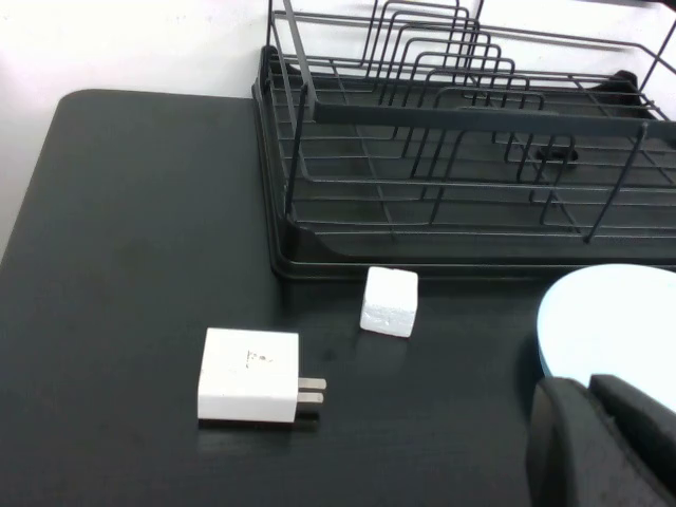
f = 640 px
The surface at (331, 287) is at a depth of 480 mm.
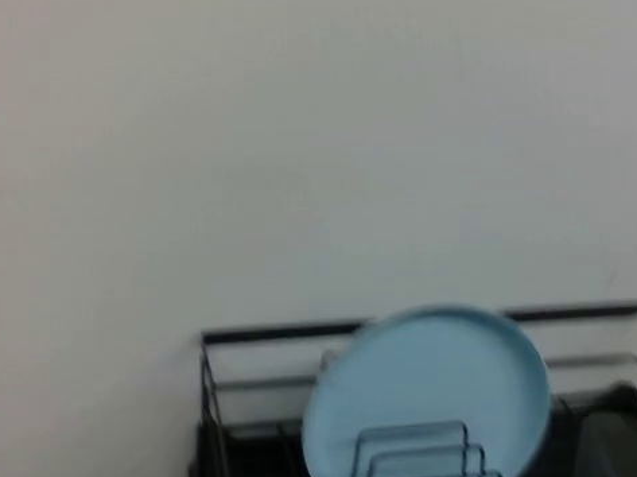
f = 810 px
The surface at (58, 299) is at a depth of 646 mm.
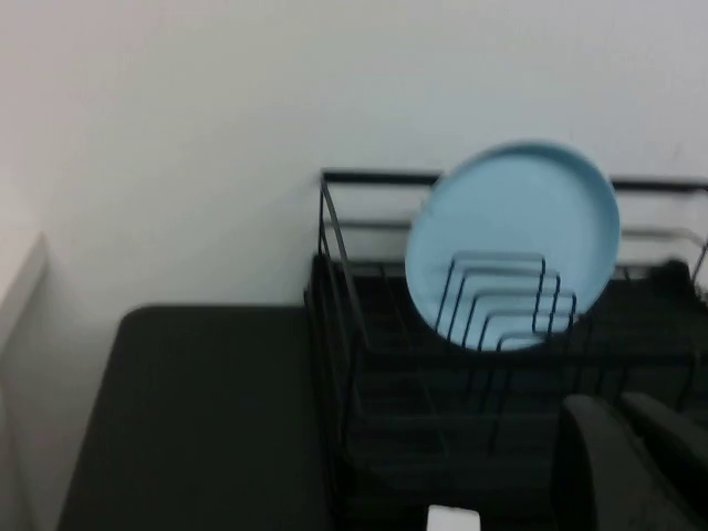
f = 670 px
The surface at (316, 431) is at a depth of 580 mm.
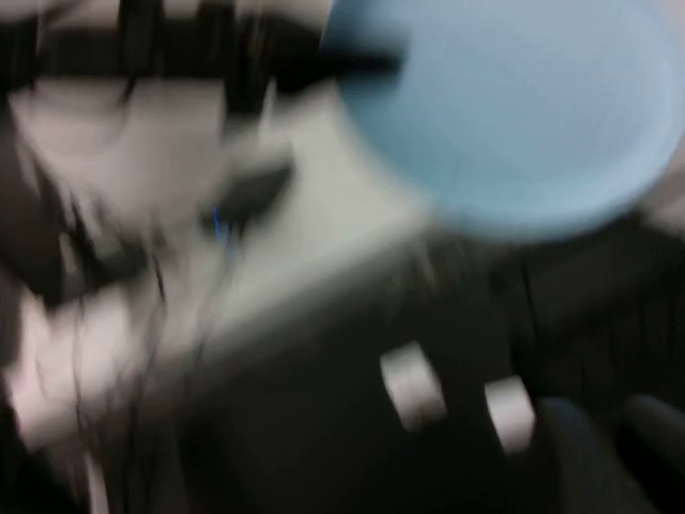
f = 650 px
The surface at (292, 273) is at a depth of 751 mm.
